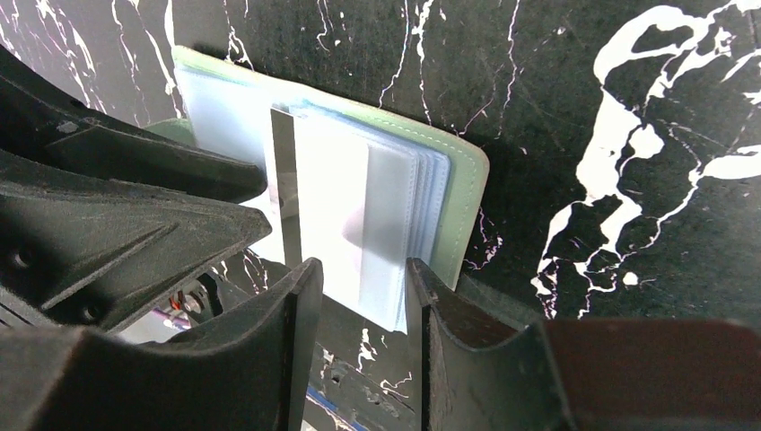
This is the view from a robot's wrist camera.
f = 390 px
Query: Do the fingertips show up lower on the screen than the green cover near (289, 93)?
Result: yes
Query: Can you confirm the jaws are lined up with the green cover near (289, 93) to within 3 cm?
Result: no
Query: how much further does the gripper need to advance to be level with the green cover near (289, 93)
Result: approx. 5.7 cm
